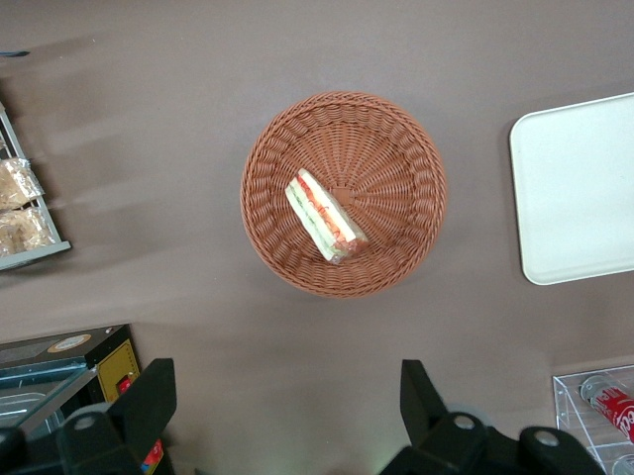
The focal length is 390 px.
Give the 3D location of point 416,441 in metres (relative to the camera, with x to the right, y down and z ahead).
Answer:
(0.030, 0.062, 0.119)

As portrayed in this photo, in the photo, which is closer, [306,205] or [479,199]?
[306,205]

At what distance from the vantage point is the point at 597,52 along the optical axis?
1.783 feet

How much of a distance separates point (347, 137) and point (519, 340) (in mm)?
436

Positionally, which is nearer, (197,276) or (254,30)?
(254,30)

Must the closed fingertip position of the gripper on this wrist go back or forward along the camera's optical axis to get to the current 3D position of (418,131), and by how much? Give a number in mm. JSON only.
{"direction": "forward", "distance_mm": 358}

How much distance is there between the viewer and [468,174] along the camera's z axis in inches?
23.03

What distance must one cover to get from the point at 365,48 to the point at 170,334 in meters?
0.56

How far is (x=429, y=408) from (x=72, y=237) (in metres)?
0.69

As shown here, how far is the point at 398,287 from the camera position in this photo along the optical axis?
0.62 meters

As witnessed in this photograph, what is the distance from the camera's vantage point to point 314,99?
0.52 meters

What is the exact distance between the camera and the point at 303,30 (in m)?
0.56

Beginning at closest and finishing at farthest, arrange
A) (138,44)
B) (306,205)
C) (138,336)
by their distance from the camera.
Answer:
1. (306,205)
2. (138,44)
3. (138,336)

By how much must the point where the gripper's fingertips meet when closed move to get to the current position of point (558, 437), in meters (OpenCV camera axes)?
(0.071, -0.004, -0.070)

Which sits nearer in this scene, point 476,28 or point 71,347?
point 476,28

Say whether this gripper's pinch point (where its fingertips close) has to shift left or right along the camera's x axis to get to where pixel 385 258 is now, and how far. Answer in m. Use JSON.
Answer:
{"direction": "right", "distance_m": 0.114}

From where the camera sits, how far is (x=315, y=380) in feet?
2.18

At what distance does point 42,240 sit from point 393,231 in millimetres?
555

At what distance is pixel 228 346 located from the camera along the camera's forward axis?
660 mm

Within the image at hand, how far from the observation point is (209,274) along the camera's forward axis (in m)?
0.64

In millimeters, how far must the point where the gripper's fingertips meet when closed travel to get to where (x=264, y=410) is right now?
578

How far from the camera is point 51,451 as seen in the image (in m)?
0.10

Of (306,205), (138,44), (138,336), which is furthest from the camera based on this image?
(138,336)

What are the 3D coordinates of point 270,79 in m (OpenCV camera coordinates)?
(-0.073, -0.244, 0.572)

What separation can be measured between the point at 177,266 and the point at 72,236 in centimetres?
18.2

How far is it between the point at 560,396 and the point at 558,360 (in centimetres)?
6.6

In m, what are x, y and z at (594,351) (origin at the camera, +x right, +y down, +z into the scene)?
(0.454, 0.180, 0.629)
